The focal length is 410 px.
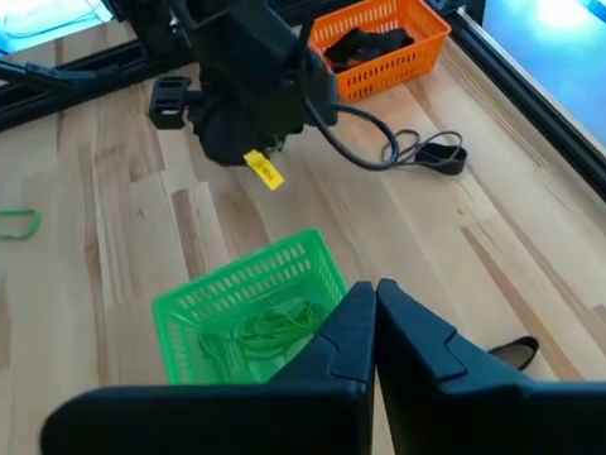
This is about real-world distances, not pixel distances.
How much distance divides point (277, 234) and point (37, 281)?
0.260 m

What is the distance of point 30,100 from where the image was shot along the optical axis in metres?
0.591

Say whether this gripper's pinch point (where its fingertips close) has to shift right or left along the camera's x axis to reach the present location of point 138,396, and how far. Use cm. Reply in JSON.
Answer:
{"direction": "left", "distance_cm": 3.4}

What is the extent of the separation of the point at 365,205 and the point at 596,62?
174.5 centimetres

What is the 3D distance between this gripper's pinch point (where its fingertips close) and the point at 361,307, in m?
0.026

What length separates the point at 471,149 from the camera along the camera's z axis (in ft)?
1.425

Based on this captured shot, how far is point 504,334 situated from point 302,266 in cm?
18.6

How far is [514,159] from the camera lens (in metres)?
0.417

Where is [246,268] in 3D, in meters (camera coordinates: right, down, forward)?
(-0.047, 0.035, 0.360)

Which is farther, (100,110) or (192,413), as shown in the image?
(100,110)

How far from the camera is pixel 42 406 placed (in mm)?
384

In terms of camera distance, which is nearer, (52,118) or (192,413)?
(192,413)

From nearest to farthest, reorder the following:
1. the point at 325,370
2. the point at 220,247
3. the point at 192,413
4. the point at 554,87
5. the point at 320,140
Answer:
the point at 192,413 → the point at 325,370 → the point at 220,247 → the point at 320,140 → the point at 554,87

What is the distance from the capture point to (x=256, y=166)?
358 mm

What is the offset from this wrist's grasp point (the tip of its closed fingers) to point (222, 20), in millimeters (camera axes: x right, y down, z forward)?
(-74, -157, 172)

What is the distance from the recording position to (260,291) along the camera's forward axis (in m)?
0.388

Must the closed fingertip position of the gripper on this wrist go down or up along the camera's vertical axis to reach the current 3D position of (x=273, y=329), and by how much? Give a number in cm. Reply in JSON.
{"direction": "down", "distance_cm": 7.2}

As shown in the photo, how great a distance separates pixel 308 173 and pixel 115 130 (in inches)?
10.89

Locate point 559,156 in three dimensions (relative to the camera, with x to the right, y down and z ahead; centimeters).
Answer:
(27.1, -7.5, 40.9)

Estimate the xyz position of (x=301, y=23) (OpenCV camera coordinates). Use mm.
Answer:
(-2, -301, 606)

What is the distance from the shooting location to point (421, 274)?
37.5 cm

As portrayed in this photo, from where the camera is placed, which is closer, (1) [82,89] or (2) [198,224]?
(2) [198,224]

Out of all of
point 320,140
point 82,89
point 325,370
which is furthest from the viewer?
point 82,89

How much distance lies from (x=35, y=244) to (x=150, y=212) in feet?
0.435

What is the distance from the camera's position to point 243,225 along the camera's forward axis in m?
0.442

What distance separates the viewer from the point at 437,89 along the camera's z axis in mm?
489

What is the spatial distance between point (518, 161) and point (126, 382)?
439mm
